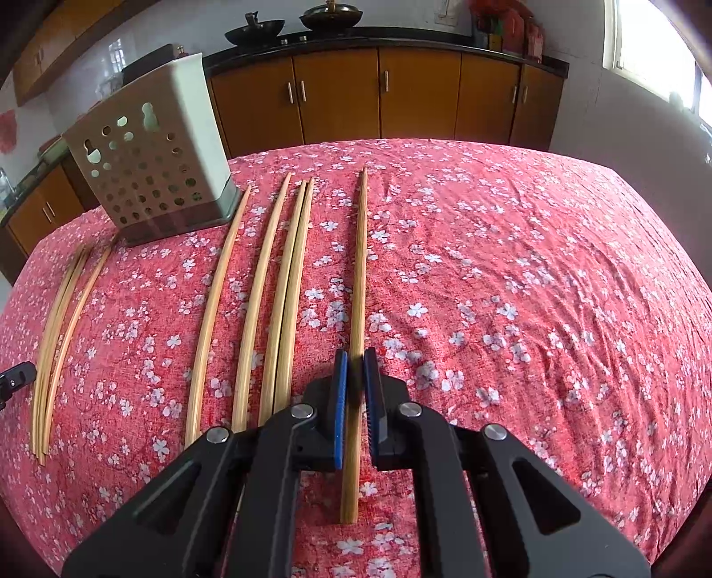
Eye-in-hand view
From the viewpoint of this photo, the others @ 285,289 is 15.5 cm away.
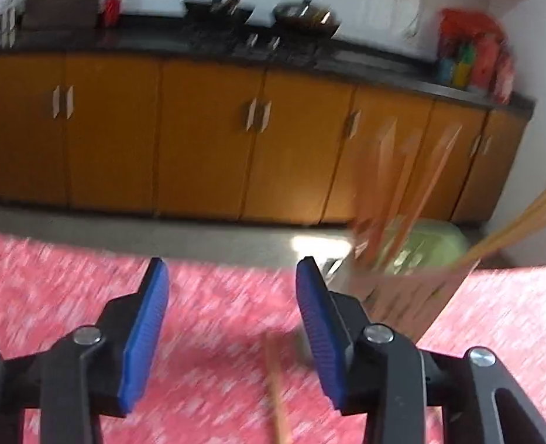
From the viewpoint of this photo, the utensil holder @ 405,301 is 29.7 cm away.
